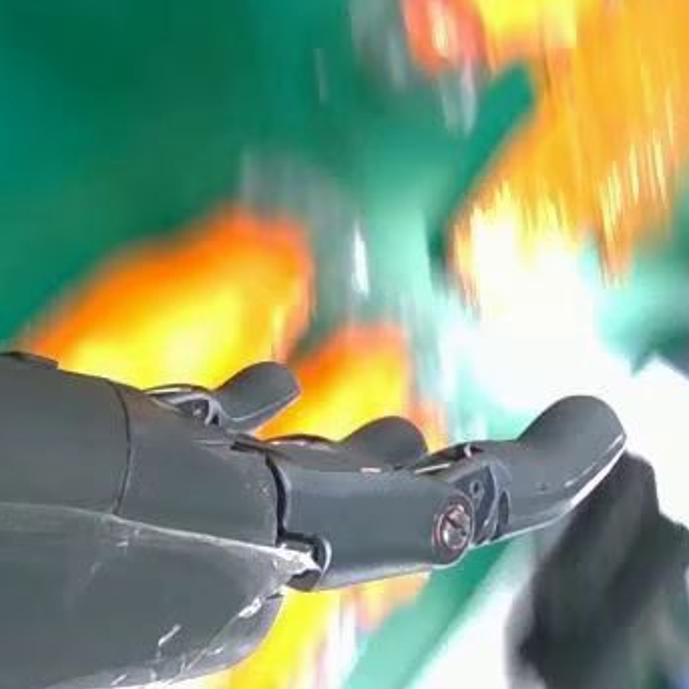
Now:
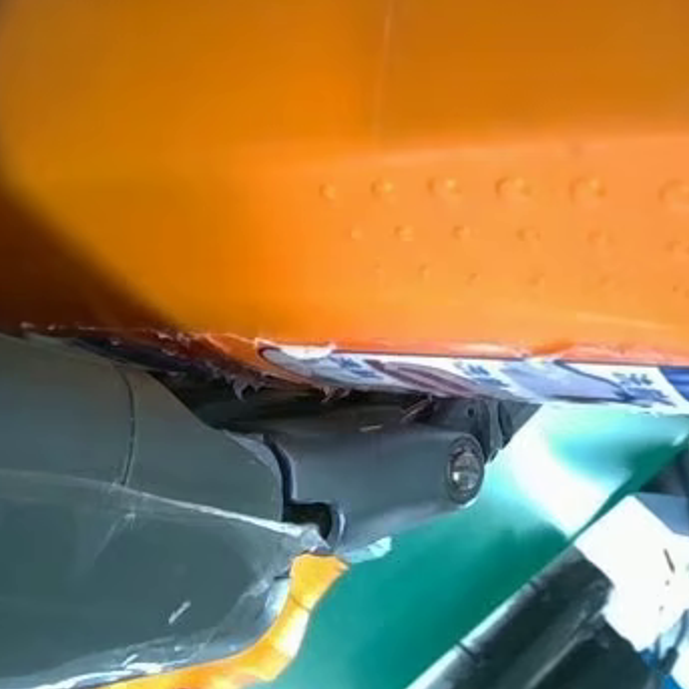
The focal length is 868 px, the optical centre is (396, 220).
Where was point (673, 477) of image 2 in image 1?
out of view
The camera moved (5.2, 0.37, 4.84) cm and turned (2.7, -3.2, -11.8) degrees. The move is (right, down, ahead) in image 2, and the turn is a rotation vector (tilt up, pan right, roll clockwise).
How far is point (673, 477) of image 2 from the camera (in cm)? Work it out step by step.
Same point in image 1: out of view, so can't triangulate
Depth by eye ≈ 79.0 cm
